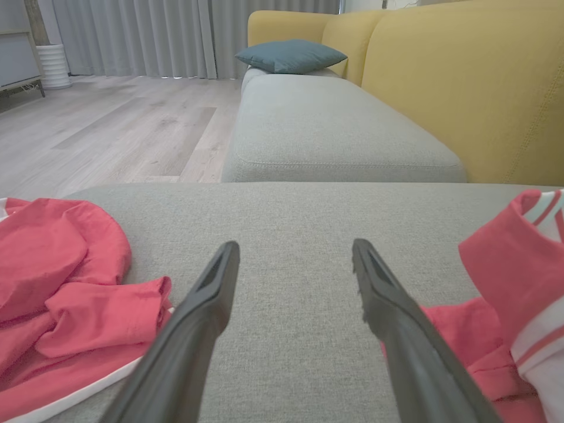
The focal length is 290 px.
Q: Find the distance between the garment at x=517, y=269 and the camera.
A: 124 millimeters.
Q: Find the distance between the surface at x=21, y=248 and the camera.
A: 256 millimeters.
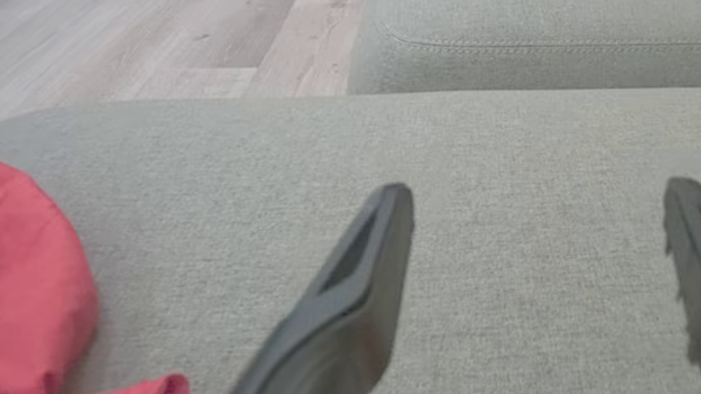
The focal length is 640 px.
Q: Find the distance between the surface at x=308, y=359 and the camera.
A: 77 millimeters.
Q: Find the distance between the surface at x=430, y=73 and the camera.
A: 557 millimeters.
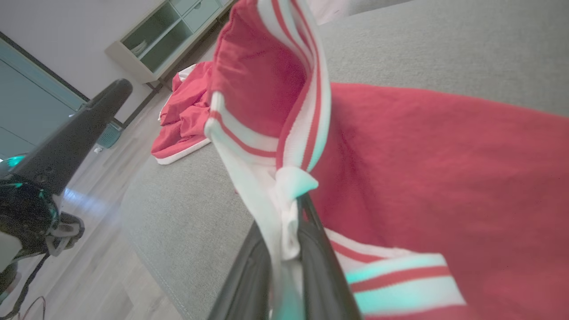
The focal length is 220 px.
Q: Find the distance between the surface at x=128, y=225 and the camera.
A: 357 millimeters.
Q: Find the distance between the surface at x=134, y=242 and the camera.
A: 322 millimeters.
